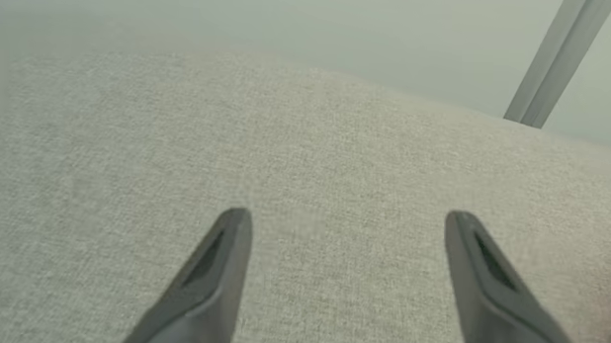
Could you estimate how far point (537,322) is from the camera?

7.3 cm

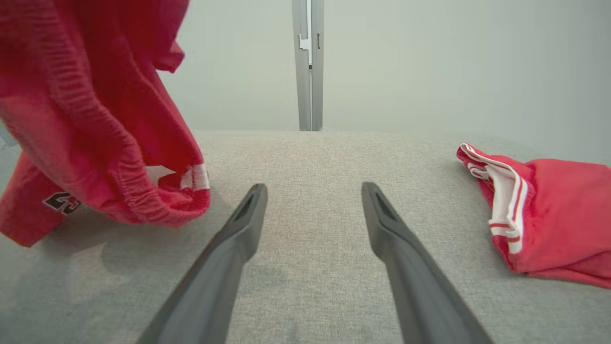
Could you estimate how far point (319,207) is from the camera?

25.3 cm

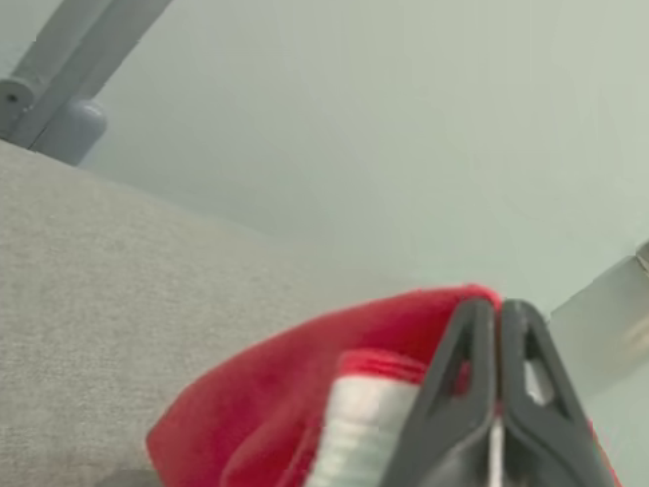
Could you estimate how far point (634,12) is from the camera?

80.7 cm

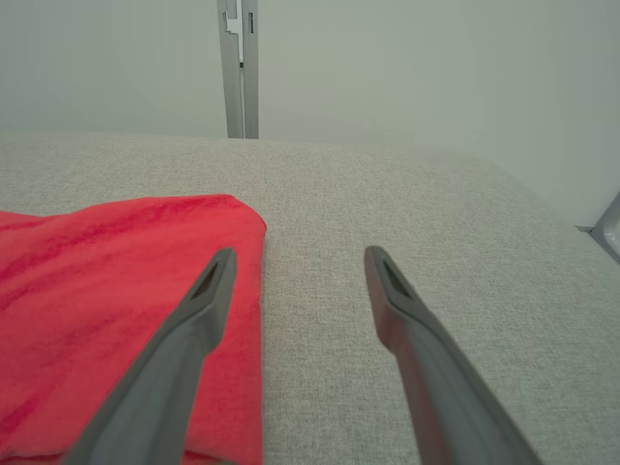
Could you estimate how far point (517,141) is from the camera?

77.3 cm

